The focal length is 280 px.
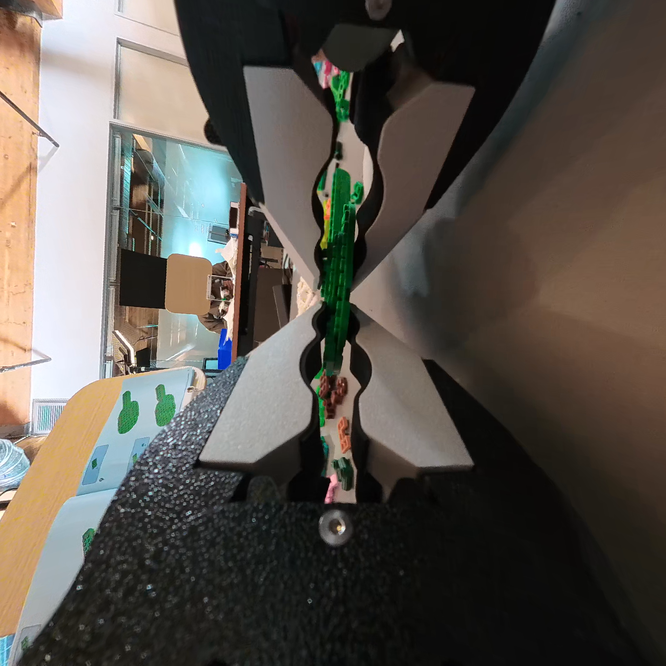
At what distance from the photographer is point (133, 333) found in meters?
1.58

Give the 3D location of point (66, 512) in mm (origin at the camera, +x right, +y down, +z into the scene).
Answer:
(-340, 230, 357)

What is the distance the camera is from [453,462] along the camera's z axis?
0.210ft

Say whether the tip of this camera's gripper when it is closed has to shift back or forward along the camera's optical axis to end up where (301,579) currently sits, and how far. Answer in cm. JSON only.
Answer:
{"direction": "back", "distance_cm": 10.9}

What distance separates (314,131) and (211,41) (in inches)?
1.23

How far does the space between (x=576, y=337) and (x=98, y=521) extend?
1.677ft

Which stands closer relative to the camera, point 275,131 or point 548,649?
point 548,649

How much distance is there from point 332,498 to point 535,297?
23.2 centimetres

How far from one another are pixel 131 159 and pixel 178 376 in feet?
14.20

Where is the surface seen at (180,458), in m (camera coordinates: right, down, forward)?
(-0.035, 0.029, 0.064)

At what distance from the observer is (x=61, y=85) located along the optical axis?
3110mm

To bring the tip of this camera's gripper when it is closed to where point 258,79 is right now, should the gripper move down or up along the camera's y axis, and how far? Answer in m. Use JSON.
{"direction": "up", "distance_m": 0.053}

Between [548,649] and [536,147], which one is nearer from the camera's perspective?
[548,649]

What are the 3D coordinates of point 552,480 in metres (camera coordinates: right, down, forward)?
(0.061, 0.041, 0.078)

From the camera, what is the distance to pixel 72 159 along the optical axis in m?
3.18

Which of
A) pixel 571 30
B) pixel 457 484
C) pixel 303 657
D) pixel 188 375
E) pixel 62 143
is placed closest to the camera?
pixel 303 657

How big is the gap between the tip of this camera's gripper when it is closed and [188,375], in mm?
459

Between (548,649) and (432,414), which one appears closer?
(548,649)

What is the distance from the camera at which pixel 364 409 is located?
0.08 m

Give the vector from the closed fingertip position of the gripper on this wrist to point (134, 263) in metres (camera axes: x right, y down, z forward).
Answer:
(-1.029, -0.347, 1.296)

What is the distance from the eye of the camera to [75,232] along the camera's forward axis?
322.7 centimetres

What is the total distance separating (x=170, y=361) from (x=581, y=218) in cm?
422.6

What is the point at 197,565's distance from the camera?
45mm

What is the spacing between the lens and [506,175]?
0.10 m

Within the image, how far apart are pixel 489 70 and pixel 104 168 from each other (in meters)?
4.60

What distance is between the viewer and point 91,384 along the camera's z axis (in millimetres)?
521

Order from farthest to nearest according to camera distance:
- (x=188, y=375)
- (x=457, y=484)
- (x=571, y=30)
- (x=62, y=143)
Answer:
(x=62, y=143) > (x=188, y=375) > (x=571, y=30) > (x=457, y=484)
